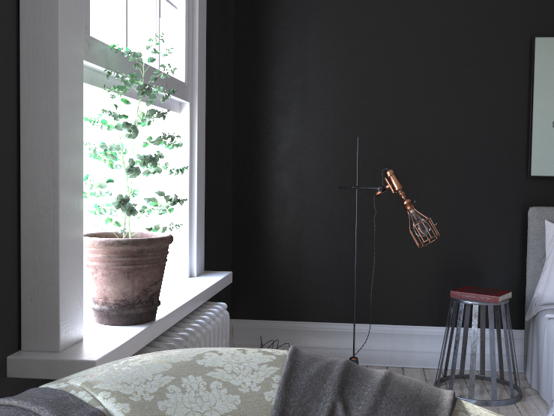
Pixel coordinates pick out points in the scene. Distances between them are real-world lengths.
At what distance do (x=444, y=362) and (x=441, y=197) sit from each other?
1.30 metres

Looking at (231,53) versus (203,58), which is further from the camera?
(231,53)

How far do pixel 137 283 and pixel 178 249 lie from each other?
48.3 inches

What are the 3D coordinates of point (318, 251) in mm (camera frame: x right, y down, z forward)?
(332, 346, 5326)

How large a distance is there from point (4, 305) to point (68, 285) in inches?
8.3

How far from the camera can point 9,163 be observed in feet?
7.06

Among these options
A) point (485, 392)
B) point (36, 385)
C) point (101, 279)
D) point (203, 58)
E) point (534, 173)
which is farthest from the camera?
point (534, 173)

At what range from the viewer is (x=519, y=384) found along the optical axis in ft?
14.8

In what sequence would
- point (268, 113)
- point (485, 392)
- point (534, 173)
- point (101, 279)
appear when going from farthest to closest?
point (268, 113)
point (534, 173)
point (485, 392)
point (101, 279)

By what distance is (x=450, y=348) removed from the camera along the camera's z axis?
4.84 m

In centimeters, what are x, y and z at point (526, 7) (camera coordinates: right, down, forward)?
(191, -154, 500)

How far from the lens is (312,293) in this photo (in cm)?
535

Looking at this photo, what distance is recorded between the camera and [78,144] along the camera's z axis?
7.59 ft

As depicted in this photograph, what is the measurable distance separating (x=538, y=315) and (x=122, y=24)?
3.48 meters

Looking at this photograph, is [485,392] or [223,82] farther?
[223,82]

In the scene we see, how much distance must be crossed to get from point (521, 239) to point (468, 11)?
1.81 metres

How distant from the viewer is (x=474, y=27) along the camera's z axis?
16.6 feet

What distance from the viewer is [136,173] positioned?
2500 millimetres

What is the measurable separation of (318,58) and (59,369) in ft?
12.1

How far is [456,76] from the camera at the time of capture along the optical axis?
5106 mm

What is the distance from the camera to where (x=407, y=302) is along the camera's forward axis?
17.2 feet

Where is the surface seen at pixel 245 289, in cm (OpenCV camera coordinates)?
(-25, 66, 543)

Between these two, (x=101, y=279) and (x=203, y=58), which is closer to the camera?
(x=101, y=279)
